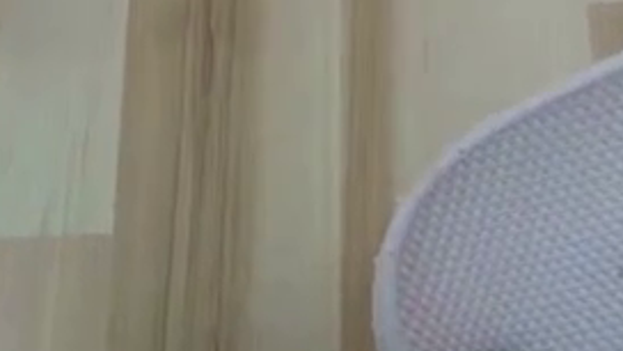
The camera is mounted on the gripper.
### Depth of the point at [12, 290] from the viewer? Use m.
0.112 m.

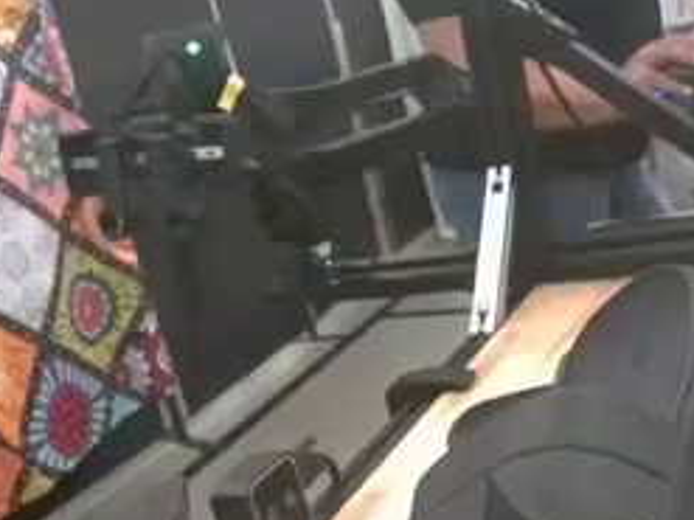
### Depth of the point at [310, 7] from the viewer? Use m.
3.565 m.

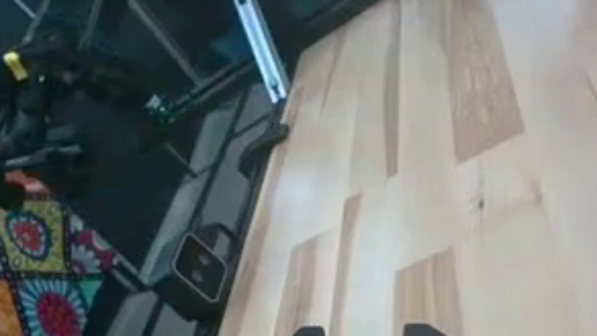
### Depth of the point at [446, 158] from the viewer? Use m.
0.440 m.

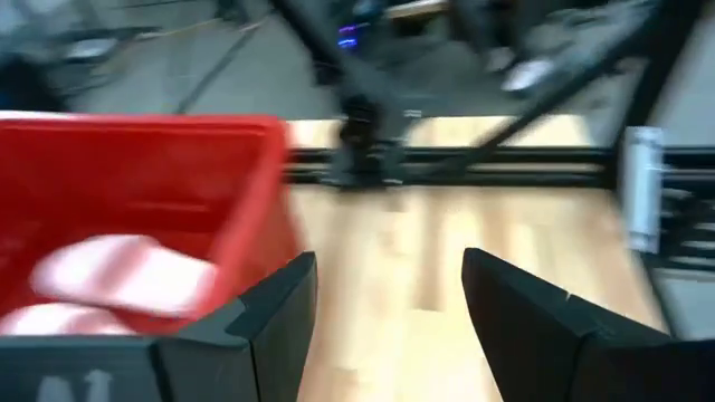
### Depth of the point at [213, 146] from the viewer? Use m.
0.427 m.

